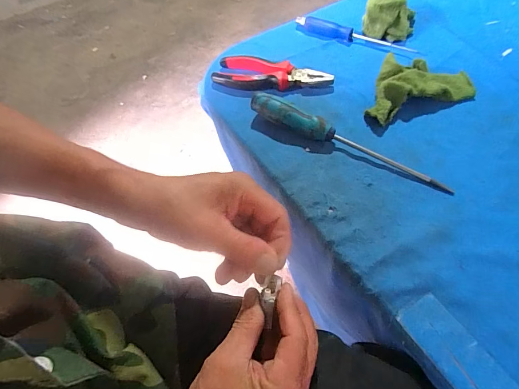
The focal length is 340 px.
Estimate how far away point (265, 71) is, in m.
0.443
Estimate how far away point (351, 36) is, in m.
0.499
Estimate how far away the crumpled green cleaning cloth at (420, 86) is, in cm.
43.5
